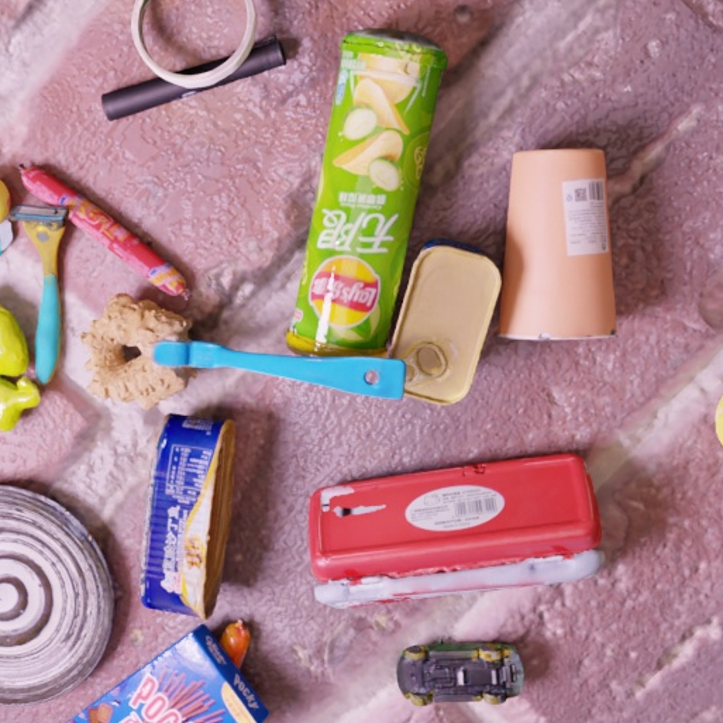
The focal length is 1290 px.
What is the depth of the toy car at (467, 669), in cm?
94.3
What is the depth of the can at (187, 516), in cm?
93.1
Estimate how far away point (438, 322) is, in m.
0.843
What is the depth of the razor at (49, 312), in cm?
93.6
